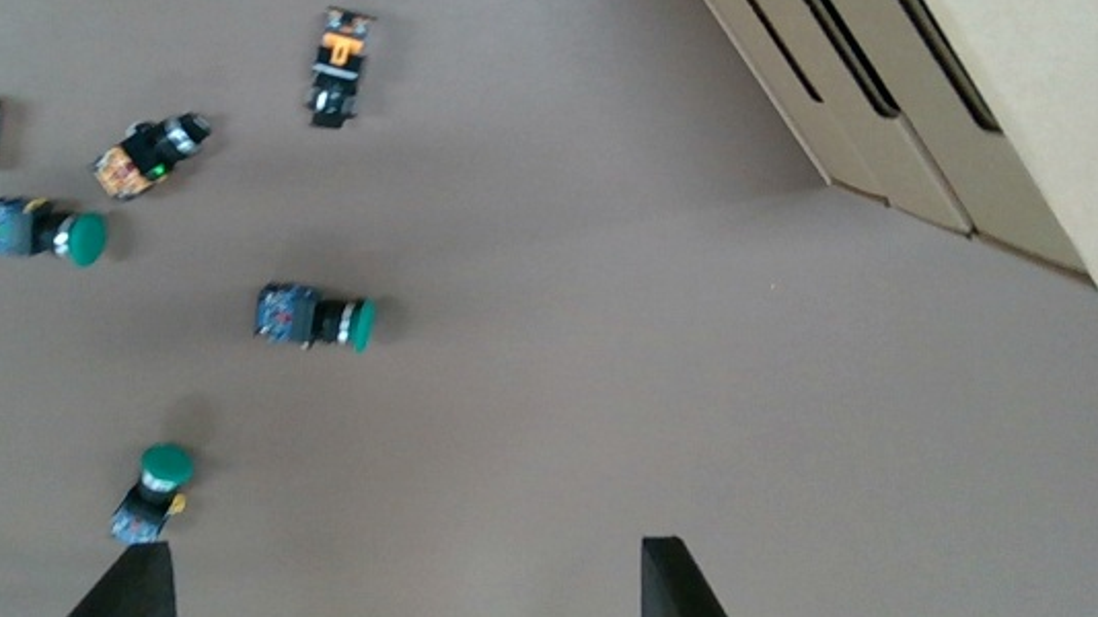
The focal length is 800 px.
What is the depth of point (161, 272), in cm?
57.2
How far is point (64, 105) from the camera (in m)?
0.541
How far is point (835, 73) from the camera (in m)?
0.408
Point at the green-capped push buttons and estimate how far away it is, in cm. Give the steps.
Position in the image: (313, 315)
Edges: (256, 309), (374, 325)
Apparent span = √((374 − 256)² + (325 − 309)²) = 119 px
True span ≈ 8.3 cm
Depth = focal length × true span / apparent span = 800 × 8.3 / 119 = 55.8 cm
